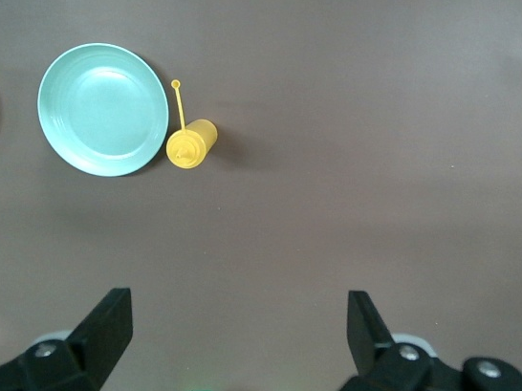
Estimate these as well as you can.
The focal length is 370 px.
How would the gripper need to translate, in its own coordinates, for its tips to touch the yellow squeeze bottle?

7.4 centimetres left, then 5.1 centimetres up, then 27.5 centimetres forward

